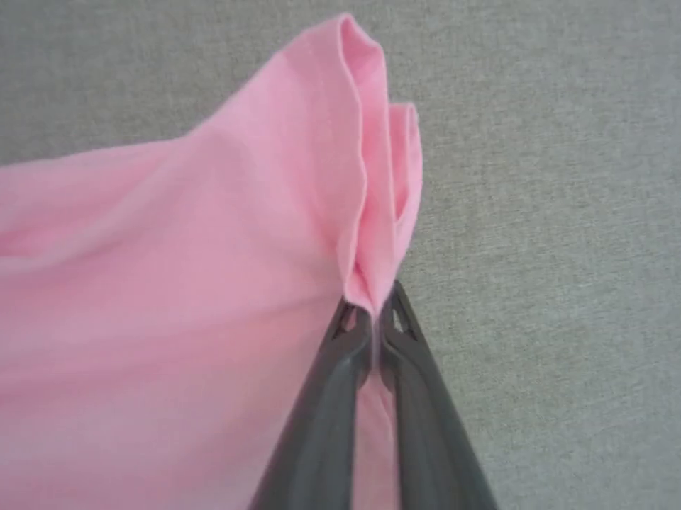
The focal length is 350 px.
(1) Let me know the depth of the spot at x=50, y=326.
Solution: 10.8cm or so.
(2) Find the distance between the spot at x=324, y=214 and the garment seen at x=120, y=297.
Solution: My estimate is 6.7cm.
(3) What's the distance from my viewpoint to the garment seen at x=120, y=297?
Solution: Estimated at 11.0cm.
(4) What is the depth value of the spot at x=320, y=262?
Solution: About 11.0cm.
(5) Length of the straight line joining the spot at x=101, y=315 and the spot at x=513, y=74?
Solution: The distance is about 16.2cm.
